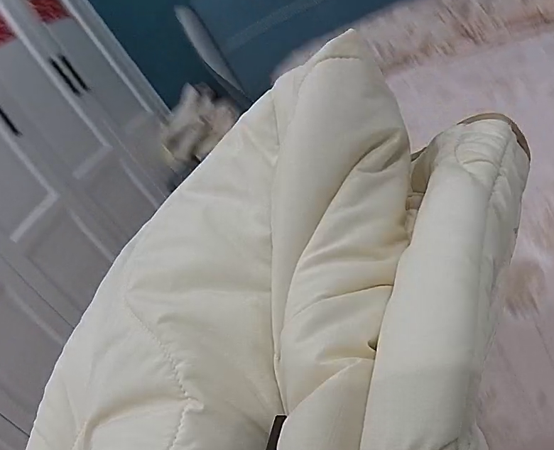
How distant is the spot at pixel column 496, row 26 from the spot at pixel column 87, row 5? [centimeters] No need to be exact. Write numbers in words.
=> One hundred eighty-nine centimetres
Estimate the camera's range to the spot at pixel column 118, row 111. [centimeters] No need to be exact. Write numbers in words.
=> One hundred ninety-three centimetres
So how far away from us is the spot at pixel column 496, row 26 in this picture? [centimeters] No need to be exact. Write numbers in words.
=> One hundred eight centimetres
